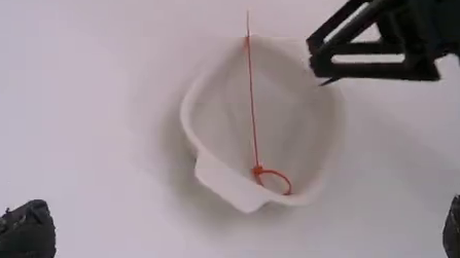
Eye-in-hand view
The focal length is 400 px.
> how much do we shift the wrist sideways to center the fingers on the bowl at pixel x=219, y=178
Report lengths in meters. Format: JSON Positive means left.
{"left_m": 0.022}
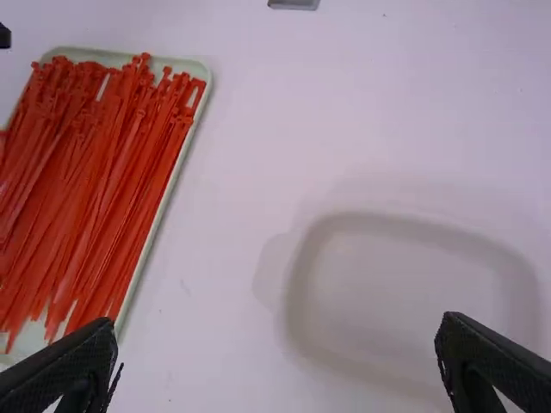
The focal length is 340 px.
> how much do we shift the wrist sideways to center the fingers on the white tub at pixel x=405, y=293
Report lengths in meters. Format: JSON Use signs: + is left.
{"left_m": -0.110}
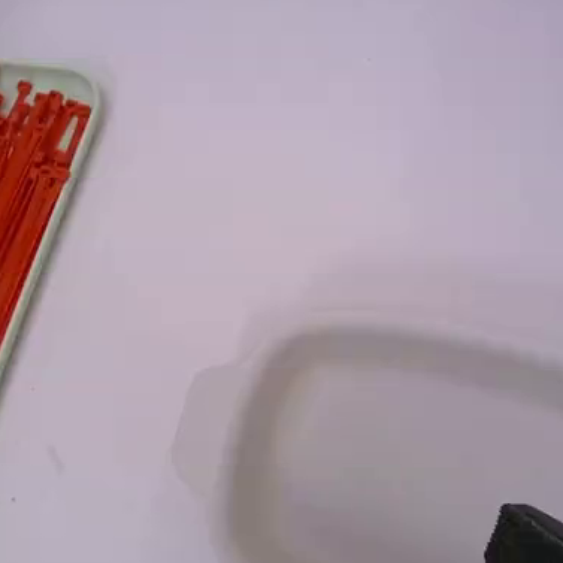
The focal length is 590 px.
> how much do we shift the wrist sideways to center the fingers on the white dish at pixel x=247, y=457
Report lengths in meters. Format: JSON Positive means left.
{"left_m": -0.017}
